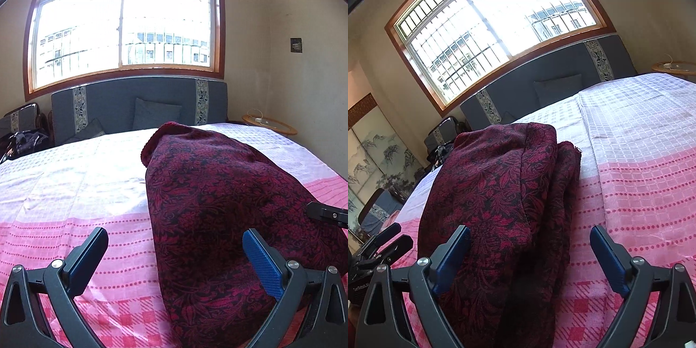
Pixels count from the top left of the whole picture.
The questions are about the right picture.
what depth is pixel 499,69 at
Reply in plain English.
Looks like 127.8 cm.
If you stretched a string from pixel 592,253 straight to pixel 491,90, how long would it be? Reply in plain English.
roughly 144.2 cm
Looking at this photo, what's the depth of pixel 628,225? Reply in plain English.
I'd estimate 11.5 cm.
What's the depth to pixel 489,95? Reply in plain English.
Pixel 489,95 sits about 131.1 cm away.
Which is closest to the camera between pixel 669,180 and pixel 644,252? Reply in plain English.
That would be pixel 644,252.
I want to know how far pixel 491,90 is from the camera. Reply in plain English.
Roughly 128.5 cm from the viewpoint.
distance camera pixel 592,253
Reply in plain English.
12.2 cm.
